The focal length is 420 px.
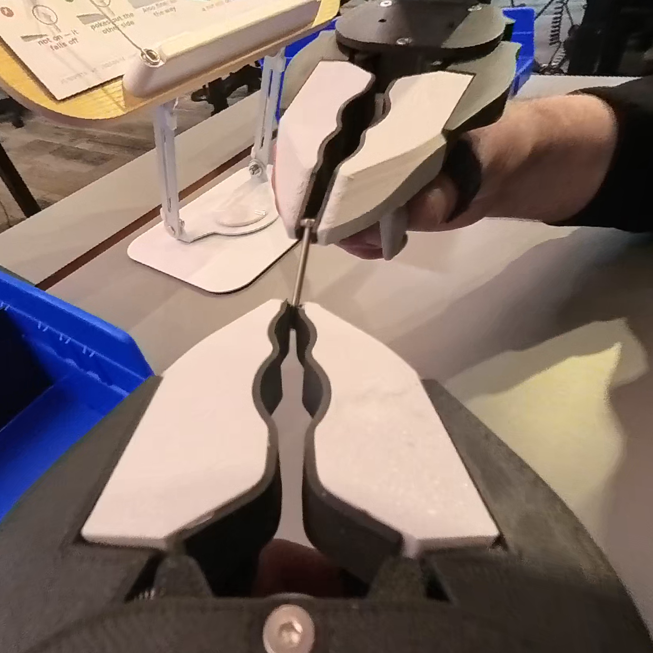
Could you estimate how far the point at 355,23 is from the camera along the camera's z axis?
199mm

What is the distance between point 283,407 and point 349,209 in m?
0.173

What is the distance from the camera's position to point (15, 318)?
26.4 cm

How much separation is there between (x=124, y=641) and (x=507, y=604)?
0.157ft

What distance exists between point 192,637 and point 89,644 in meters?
0.012

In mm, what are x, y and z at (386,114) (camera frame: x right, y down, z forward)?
(20, -77, 159)

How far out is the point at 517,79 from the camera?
0.559 metres

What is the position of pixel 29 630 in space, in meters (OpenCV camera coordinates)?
(-0.037, 0.038, 0.048)

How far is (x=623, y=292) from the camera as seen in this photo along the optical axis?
334mm

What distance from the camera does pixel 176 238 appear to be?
0.443m

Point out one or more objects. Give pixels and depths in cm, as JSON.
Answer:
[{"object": "grey table", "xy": [607, 408], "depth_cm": 26.4}, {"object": "white stand", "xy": [215, 251], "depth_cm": 41.9}]

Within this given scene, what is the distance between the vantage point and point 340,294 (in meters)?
0.360

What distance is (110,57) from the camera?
0.274 meters

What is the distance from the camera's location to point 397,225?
0.177 metres
